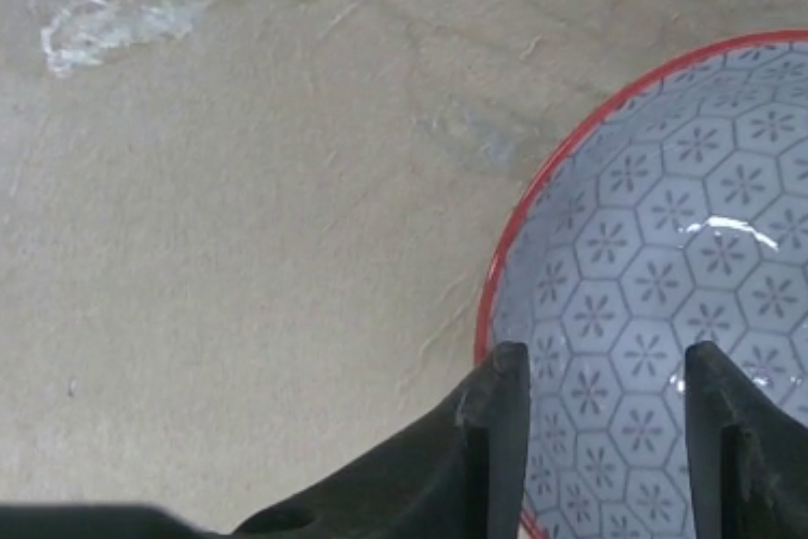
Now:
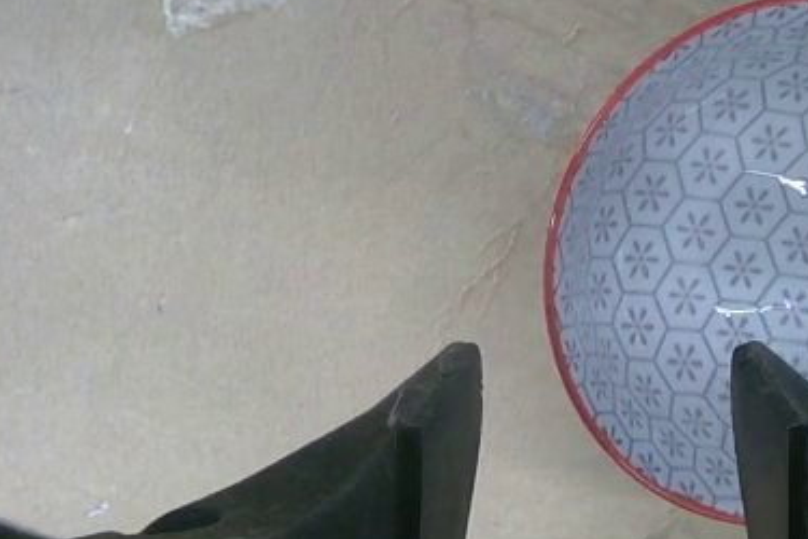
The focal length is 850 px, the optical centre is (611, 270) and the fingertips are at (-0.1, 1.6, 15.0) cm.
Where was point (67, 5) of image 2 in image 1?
out of view
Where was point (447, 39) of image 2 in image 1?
[386, 62]
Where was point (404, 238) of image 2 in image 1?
[352, 291]
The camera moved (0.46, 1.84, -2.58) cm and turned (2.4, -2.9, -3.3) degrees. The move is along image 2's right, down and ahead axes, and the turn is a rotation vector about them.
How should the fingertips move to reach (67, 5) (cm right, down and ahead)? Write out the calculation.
Same point in image 1: out of view, so can't triangulate
Depth ~ 19.7 cm
Right of the camera ~ -12.8 cm
Down from the camera ~ -6.2 cm
Offset = (right, down, depth) - fingertips = (-12.8, -6.2, 19.7) - (-0.1, 1.6, 15.0) = (-12.7, -7.8, 4.7) cm
Is that point where the fingertips would close? no
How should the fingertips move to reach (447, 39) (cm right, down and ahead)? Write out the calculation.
Same point in image 1: (386, 62)
Lens distortion: small
Corrected for the turn = (386, 62) rotated by (-2.4, 2.9, 3.3) degrees = (444, 90)
Parallax in y = 90 - 39 = 51 px
Pixels from centre = 90 - 270 = -180 px
Depth = (focal length * move down - pixels from centre * move ahead) / parallax = (850 * 1.84 - (-180) * (-2.58)) / 51 = (1564 - 464.4) / 51 = 1099.6 / 51 = 21.6 cm
Right of the camera = (x - centre x) * depth / focal length = (447 - 611) * 21.6 / 850 = -4.2 cm
Down from the camera = (y - centre y) * depth / focal length = (39 - 270) * 21.6 / 850 = -5.9 cm
Offset = (right, down, depth) - fingertips = (-4.2, -5.9, 21.6) - (-0.1, 1.6, 15.0) = (-4.1, -7.5, 6.6) cm
Is that point where the fingertips would close? no
